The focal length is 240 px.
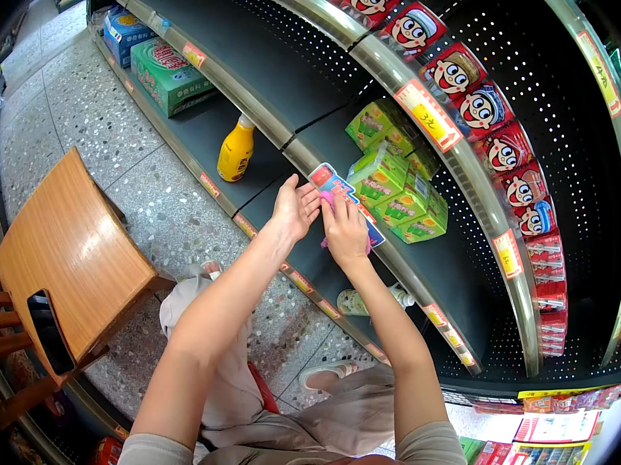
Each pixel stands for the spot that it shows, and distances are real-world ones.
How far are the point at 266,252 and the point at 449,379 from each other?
2.844 feet

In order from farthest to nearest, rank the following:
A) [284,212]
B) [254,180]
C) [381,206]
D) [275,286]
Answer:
[275,286], [254,180], [381,206], [284,212]

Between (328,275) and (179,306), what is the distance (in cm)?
56.5

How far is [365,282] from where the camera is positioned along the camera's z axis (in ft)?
1.374

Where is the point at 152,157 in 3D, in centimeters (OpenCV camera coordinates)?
(-62.7, -30.1, 76.4)

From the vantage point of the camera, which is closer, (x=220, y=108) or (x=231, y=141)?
(x=231, y=141)

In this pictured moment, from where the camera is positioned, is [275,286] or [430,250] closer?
[430,250]

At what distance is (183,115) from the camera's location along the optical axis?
71.0 centimetres

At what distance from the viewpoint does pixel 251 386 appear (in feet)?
1.248

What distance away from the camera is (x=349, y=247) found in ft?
1.376

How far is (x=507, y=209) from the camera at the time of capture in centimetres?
28.0

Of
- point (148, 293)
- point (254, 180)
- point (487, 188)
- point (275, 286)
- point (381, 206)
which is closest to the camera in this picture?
point (487, 188)

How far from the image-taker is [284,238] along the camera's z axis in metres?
0.346

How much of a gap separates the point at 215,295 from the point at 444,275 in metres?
0.543

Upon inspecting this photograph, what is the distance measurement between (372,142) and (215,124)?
58.2 cm

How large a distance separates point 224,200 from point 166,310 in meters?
0.472

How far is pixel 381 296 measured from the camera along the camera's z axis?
0.404 meters

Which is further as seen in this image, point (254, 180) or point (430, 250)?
point (254, 180)

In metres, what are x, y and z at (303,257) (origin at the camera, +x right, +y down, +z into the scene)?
(-0.023, 0.081, 0.785)

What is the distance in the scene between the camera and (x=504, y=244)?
0.273 m

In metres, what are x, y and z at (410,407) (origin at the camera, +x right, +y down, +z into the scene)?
(0.136, 0.237, 0.237)

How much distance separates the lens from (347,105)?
1.812ft

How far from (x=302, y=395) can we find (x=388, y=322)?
669mm
